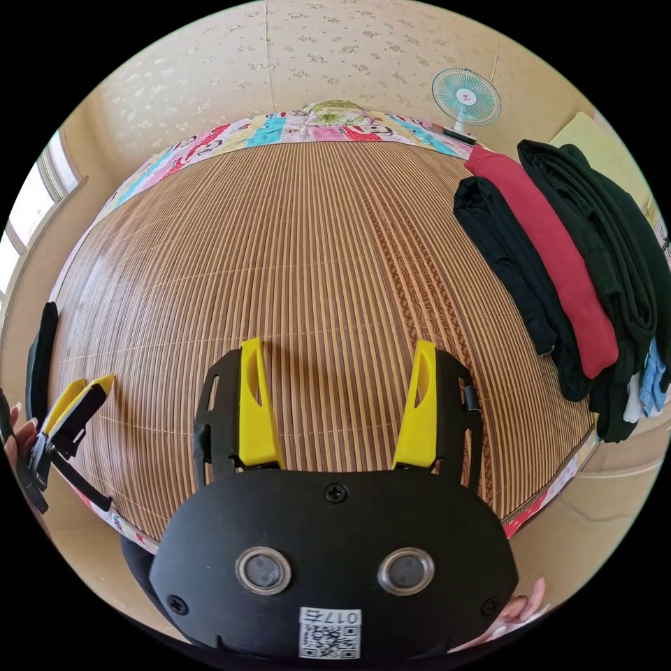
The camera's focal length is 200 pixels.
Checking: how far is the point at (x=498, y=262) from my camera right now?
[a] 193 millimetres
[b] 420 millimetres
=> [a]
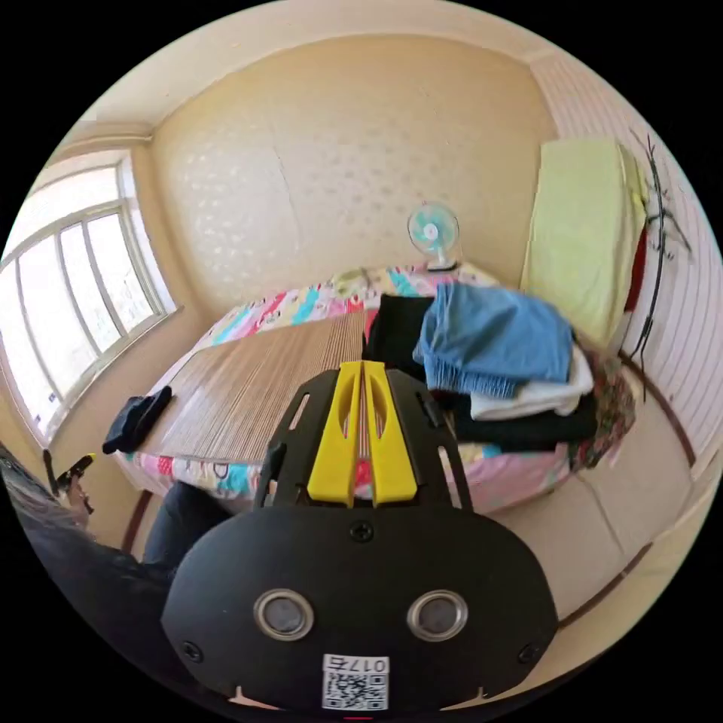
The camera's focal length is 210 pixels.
Checking: how far is the point at (x=220, y=291) from my camera right now?
[a] 2594 millimetres
[b] 3891 millimetres
[c] 5837 millimetres
[d] 1729 millimetres
=> [d]
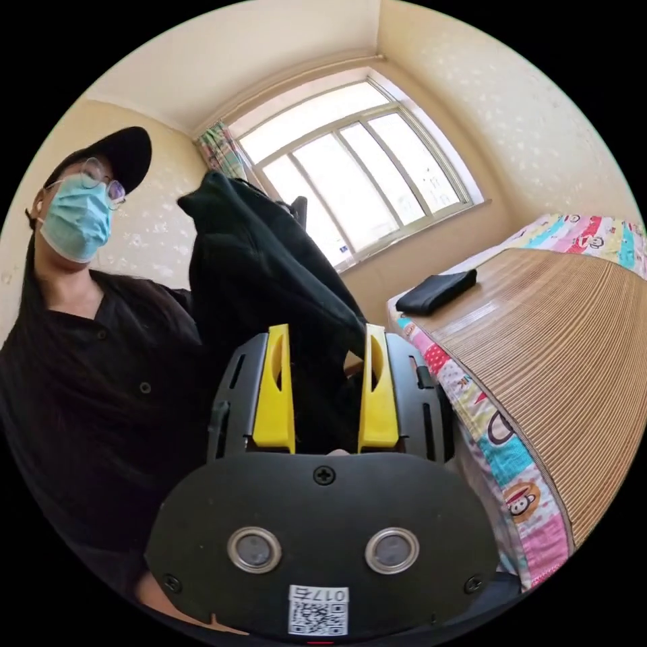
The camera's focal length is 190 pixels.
Checking: how far is the point at (x=357, y=261) from my camera right now?
[a] 680 millimetres
[b] 1459 millimetres
[c] 3132 millimetres
=> [b]
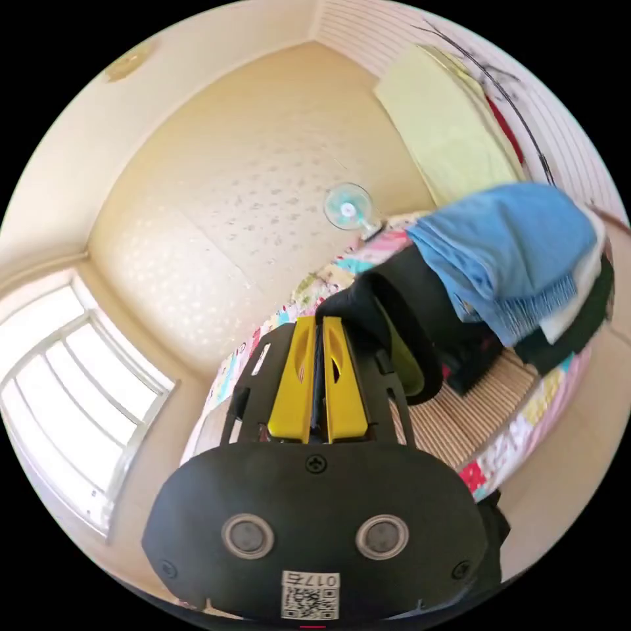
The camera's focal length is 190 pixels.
Checking: how far is the point at (x=261, y=176) from my camera right now?
[a] 334 millimetres
[b] 175 millimetres
[c] 1213 millimetres
[d] 637 millimetres
=> [c]
